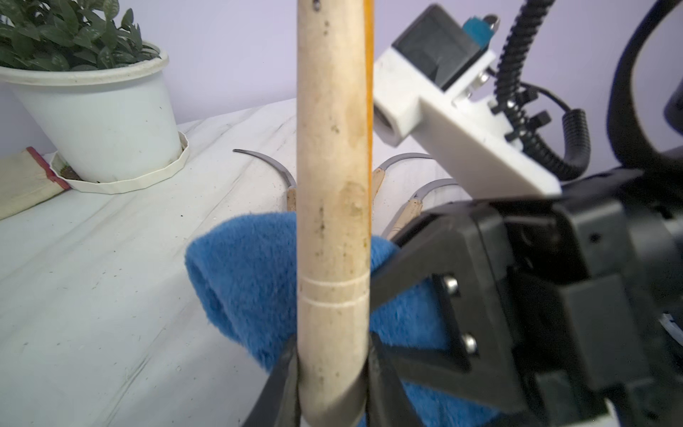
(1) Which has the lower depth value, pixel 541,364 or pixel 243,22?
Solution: Pixel 541,364.
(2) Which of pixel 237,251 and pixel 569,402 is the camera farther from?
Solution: Pixel 237,251.
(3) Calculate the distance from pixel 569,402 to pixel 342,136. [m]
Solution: Roughly 0.101 metres.
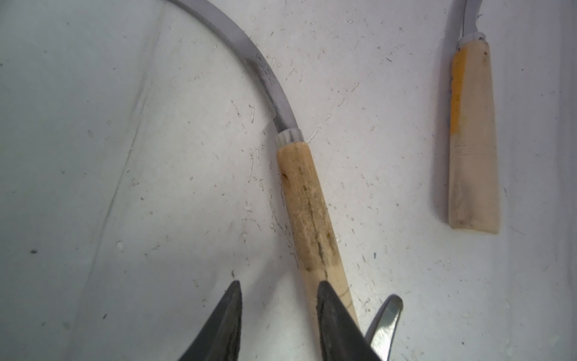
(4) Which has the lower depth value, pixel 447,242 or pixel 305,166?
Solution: Pixel 305,166.
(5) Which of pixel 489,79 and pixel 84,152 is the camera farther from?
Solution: Pixel 489,79.
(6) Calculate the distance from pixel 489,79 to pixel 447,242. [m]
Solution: Roughly 0.108 metres.
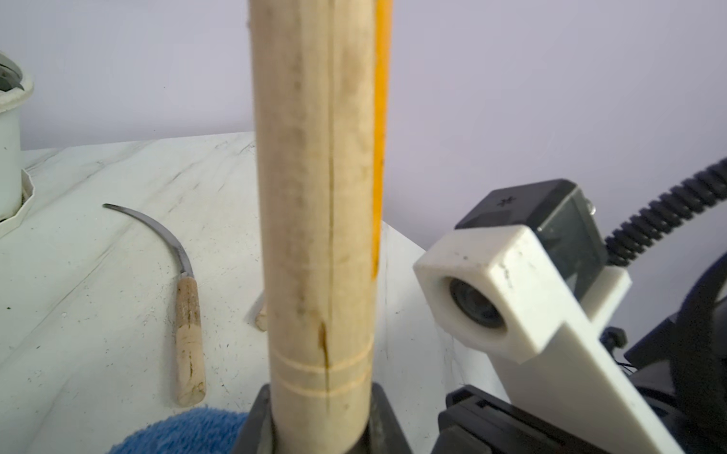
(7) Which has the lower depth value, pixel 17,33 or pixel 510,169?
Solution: Pixel 17,33.
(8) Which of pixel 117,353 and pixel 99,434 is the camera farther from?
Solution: Pixel 117,353.
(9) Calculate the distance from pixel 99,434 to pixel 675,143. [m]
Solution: Roughly 0.789 metres.
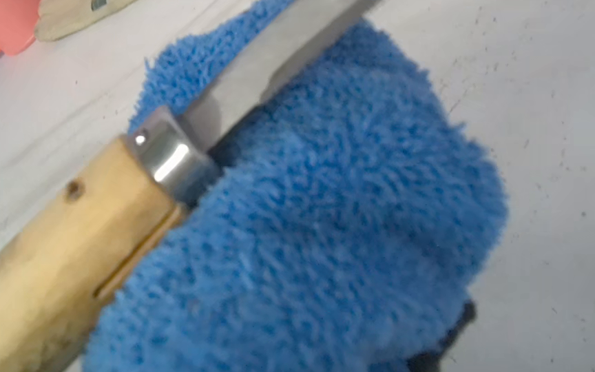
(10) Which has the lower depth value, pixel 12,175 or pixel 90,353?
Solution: Pixel 90,353.
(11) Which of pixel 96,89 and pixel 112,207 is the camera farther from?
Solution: Pixel 96,89.
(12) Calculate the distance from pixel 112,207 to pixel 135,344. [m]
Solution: Roughly 0.019 metres.
